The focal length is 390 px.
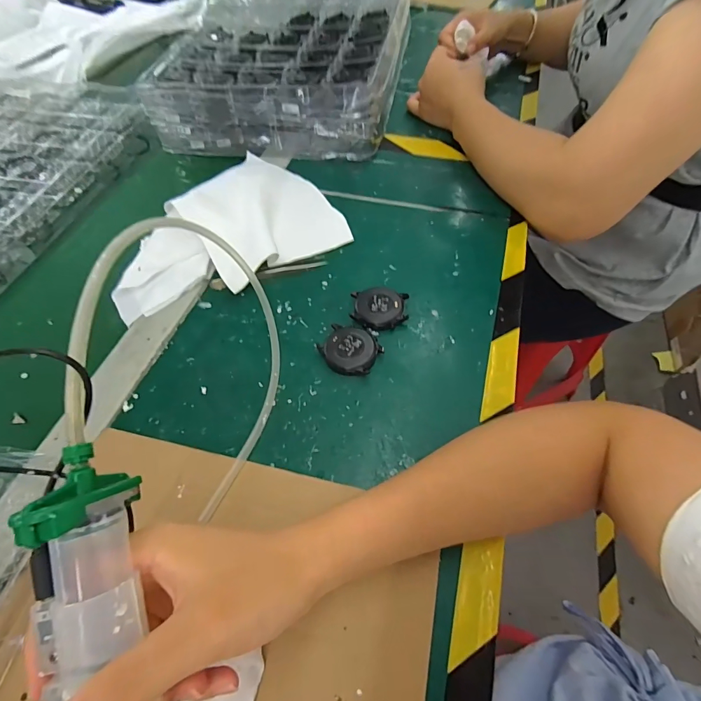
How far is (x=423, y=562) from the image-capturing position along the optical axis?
24.4 cm

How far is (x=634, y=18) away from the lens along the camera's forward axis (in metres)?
0.402

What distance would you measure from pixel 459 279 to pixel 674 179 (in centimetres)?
31.6

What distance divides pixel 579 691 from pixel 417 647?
0.551 feet

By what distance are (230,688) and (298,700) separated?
5.7 cm

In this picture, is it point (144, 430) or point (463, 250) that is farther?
point (463, 250)

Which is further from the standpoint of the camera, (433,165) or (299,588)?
(433,165)

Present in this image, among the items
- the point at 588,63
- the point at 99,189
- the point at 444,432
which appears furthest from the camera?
the point at 99,189

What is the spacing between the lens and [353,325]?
0.349 metres

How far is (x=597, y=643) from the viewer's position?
35.2 cm

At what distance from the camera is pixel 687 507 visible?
6.62 inches

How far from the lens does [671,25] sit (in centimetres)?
30.7

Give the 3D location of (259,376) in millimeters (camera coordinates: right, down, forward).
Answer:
(-78, 22, 328)

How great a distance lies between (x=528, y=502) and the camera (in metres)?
0.218

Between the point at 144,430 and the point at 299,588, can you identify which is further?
the point at 144,430

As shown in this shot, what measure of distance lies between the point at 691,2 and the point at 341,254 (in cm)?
33.3

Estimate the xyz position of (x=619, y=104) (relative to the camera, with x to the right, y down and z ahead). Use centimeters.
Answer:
(23.4, -21.5, 33.6)

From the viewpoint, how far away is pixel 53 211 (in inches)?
18.16

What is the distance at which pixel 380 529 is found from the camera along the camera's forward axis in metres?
0.202

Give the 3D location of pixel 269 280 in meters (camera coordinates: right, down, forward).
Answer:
(-0.081, -0.070, 0.386)

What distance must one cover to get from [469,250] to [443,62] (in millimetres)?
285

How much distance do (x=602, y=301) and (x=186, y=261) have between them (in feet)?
1.911

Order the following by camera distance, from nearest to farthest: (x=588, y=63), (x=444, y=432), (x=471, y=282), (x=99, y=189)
1. (x=444, y=432)
2. (x=471, y=282)
3. (x=588, y=63)
4. (x=99, y=189)
